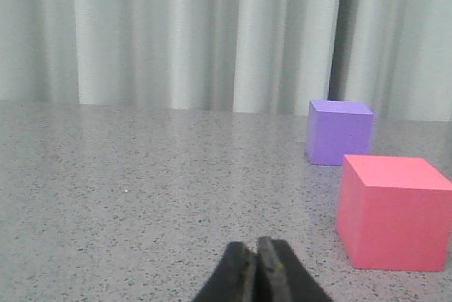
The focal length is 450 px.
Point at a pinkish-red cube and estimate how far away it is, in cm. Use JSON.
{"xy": [397, 202], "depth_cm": 28.8}
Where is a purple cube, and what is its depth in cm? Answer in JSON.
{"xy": [339, 125], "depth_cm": 48.2}
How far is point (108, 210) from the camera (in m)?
0.361
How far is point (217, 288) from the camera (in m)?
0.092
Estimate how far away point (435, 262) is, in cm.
30.5
